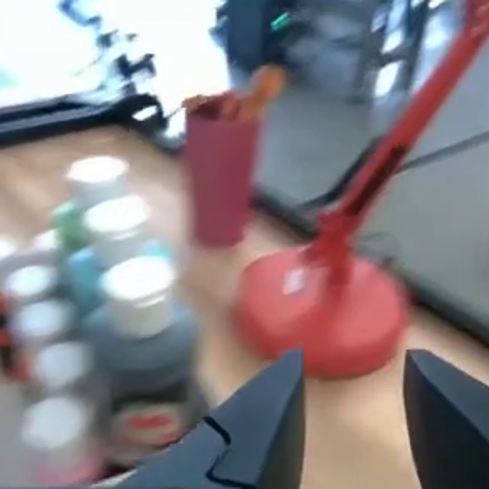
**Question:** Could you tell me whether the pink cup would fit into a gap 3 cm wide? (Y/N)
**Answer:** N.

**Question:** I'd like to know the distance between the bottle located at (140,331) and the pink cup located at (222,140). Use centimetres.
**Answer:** ~28.4 cm

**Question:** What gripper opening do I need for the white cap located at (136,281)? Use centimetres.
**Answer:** Just about 2.5 cm.

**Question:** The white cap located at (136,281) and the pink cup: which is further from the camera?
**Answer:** I'd go with the pink cup.

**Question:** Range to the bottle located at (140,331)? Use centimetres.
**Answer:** Looks like 22.8 cm.

